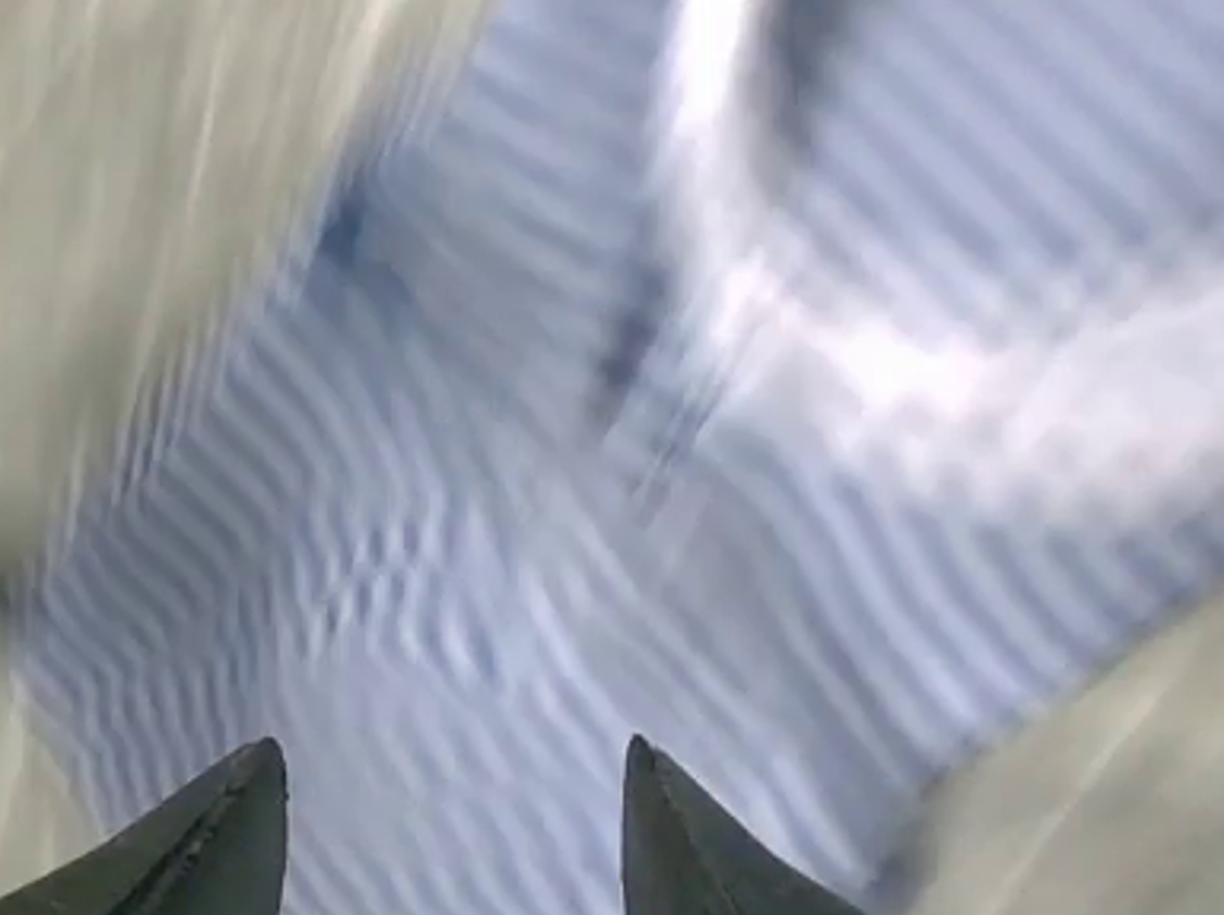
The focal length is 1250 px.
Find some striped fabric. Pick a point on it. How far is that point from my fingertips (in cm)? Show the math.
Where the fingertips would meet: at (447, 774), depth ≈ 14.9 cm
Striped fabric: at (894, 268), depth ≈ 24.4 cm
Forward = object depth − fingertip depth = 24.4 − 14.9 = 9.5 cm
Right of the fingertips ≈ 8.4 cm
Down from the fingertips ≈ -8.7 cm
Total distance = √(forward² + right² + down²) = √(9.5² + 8.4² + (-8.7)²) = 15.4 cm
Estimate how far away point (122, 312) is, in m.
0.338
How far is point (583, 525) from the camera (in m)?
0.282
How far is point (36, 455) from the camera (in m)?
0.360
